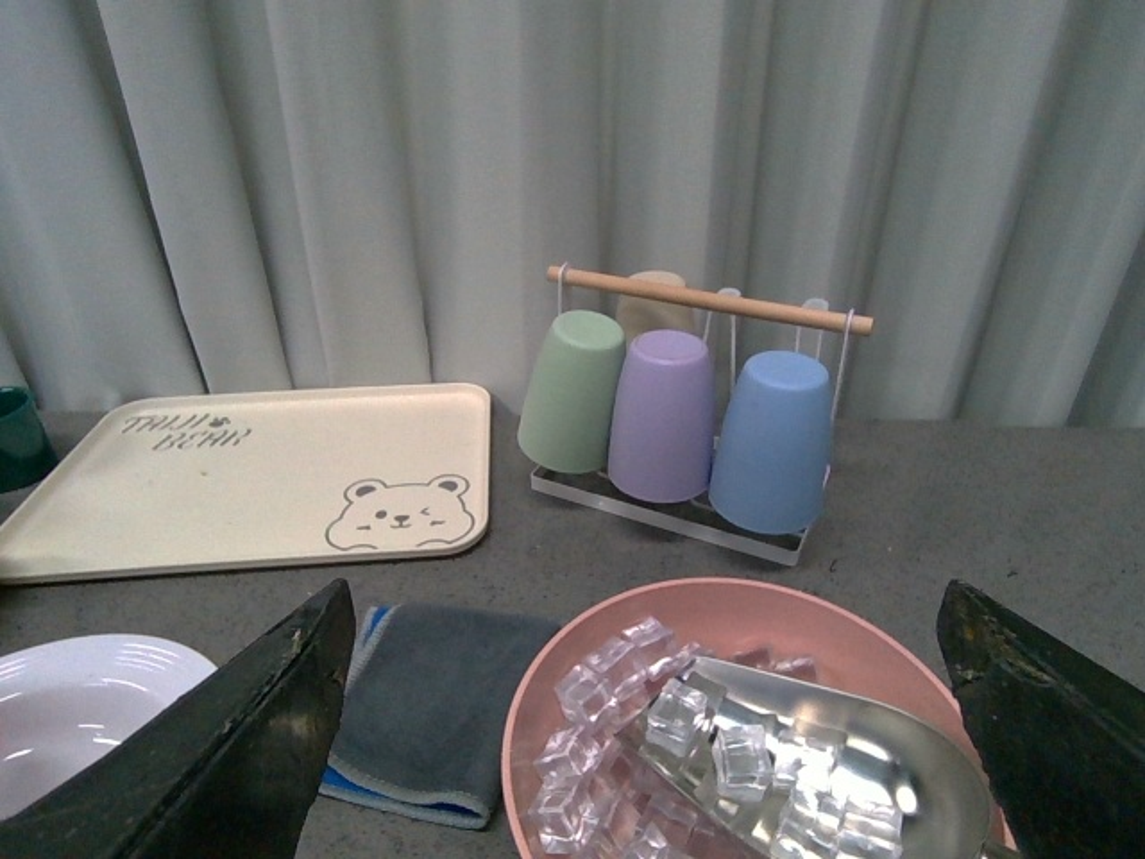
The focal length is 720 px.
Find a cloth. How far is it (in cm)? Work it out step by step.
Pixel: (435, 670)
Opposite edges: (411, 817), (463, 608)
Size in the image = √((463 - 411)² + (817 - 608)²) = 215 px
Actual size ≈ 13.1 cm
Distance from the camera = focal length × actual size / size in the image = 720 × 13.1 / 215 = 43.9 cm
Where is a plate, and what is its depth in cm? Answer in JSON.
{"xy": [77, 697], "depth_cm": 40.7}
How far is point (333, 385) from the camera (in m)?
0.744
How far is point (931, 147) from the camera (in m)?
0.629
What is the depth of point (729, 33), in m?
0.558
